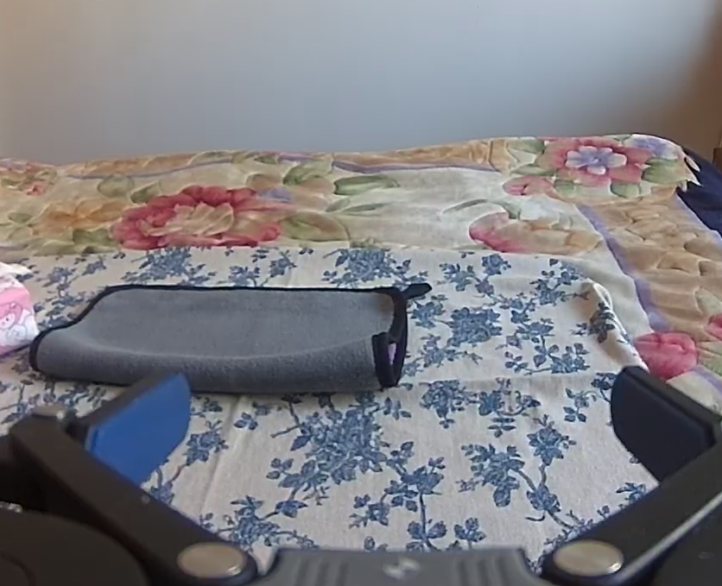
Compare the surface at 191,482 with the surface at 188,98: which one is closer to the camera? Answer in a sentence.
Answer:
The nearer one is the surface at 191,482.
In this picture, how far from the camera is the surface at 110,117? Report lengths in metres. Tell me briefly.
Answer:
Roughly 1.78 m from the viewpoint.
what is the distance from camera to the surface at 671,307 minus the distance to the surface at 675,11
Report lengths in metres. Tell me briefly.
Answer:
Approximately -0.92 m.
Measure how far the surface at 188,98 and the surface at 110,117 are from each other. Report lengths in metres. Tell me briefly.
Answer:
About 0.27 m, straight-line.
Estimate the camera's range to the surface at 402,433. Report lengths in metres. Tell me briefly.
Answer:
0.40 m.
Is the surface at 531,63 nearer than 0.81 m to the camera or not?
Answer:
nope
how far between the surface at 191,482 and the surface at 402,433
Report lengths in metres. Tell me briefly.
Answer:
About 0.13 m.
